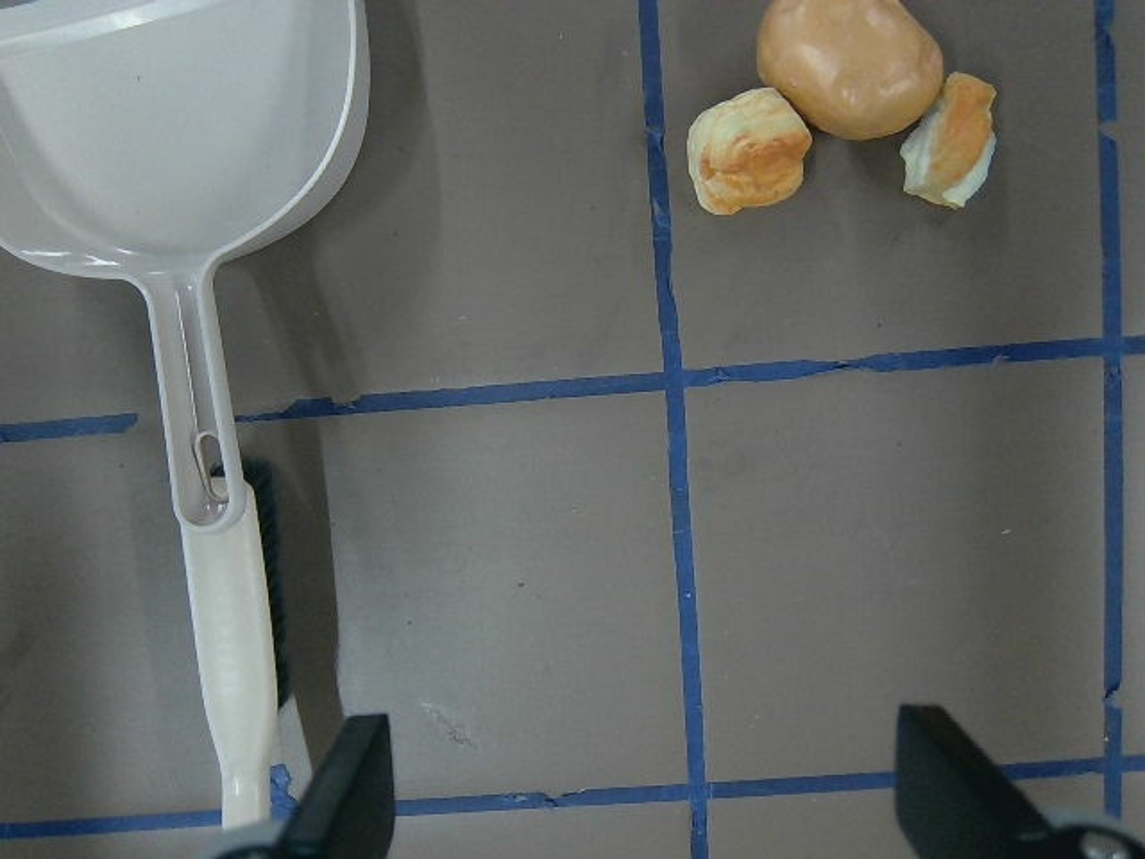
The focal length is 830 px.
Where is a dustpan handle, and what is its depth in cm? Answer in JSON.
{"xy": [181, 299], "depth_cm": 39.9}
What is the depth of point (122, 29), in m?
0.447
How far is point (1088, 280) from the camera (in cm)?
44.4
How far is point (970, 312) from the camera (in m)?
0.448
